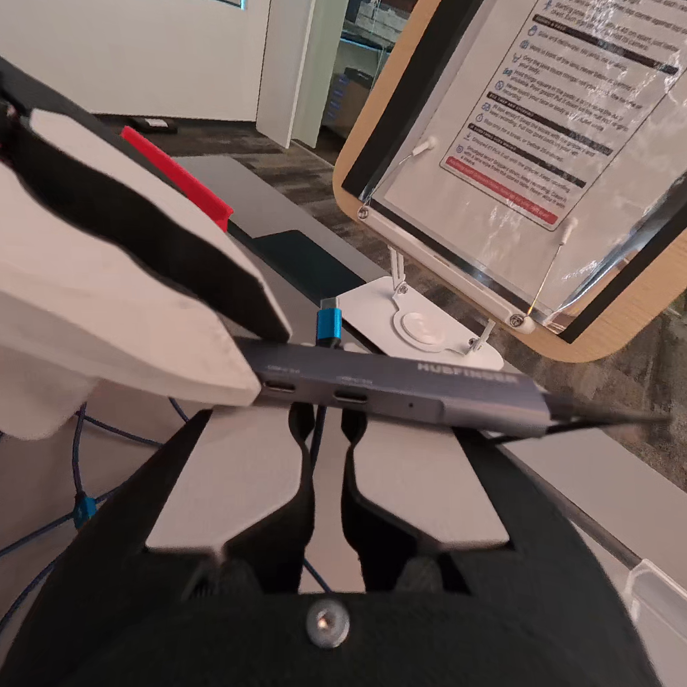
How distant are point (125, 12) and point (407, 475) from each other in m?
3.235

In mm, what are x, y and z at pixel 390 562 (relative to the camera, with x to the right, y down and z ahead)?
(9, 43, 69)

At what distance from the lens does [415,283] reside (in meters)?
2.174

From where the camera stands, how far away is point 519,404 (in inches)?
3.25

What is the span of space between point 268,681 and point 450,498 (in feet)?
0.142

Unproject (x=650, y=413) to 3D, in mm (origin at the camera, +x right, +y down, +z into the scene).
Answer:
(1593, 371, 1930)

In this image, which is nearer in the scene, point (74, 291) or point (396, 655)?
point (396, 655)

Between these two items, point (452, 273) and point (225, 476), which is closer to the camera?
point (225, 476)

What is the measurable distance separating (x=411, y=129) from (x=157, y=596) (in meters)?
0.429

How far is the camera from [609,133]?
308 mm

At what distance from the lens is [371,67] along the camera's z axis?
350.6 cm

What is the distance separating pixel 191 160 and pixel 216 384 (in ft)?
2.474

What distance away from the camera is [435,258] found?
0.379 meters

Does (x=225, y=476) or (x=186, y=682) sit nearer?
(x=186, y=682)

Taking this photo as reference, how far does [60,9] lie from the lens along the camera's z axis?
205.5 cm

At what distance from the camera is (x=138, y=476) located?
74 millimetres

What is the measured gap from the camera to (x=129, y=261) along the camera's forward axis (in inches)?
3.07
